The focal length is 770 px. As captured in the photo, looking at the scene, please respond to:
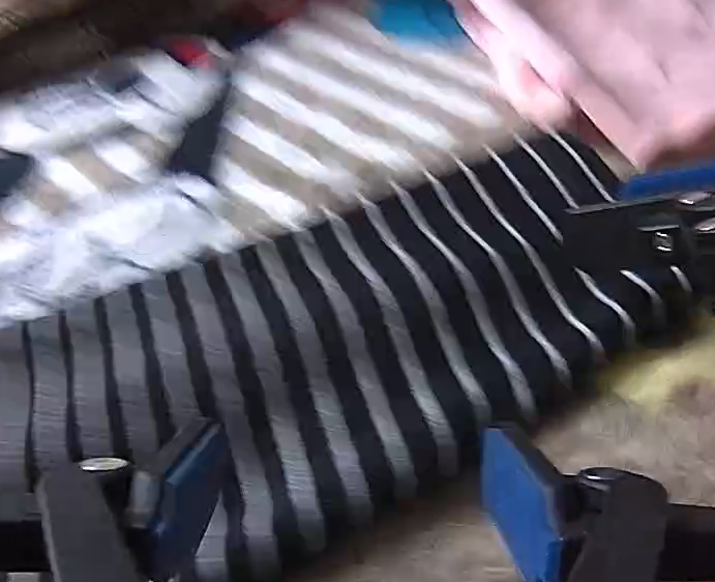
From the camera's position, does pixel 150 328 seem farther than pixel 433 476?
Yes

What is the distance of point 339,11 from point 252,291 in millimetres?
200

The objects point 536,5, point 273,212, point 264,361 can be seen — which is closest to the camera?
point 264,361

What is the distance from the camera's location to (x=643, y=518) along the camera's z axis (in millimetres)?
88

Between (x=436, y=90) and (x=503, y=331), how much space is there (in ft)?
0.47

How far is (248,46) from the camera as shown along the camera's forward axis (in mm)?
331

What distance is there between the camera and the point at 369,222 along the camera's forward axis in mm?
217

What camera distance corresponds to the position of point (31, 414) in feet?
0.58

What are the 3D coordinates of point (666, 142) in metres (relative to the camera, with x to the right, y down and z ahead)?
(0.102, -0.048, 0.238)

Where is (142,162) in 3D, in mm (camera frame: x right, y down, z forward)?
(-79, -47, 274)

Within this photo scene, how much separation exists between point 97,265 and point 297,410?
100 millimetres

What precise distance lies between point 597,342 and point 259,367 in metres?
0.08

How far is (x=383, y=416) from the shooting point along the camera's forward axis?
6.52 inches

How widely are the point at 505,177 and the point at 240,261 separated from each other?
0.275 feet

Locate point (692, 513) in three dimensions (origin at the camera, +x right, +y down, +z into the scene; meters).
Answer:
(0.044, 0.029, 0.091)

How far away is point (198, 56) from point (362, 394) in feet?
0.71

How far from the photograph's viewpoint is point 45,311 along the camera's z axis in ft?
0.73

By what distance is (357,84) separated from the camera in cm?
30.1

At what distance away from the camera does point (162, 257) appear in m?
0.23

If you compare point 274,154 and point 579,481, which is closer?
point 579,481

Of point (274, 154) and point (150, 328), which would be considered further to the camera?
point (274, 154)

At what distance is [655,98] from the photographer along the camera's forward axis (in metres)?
0.24

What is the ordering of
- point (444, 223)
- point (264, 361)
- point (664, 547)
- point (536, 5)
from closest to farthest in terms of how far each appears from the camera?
point (664, 547) < point (264, 361) < point (444, 223) < point (536, 5)
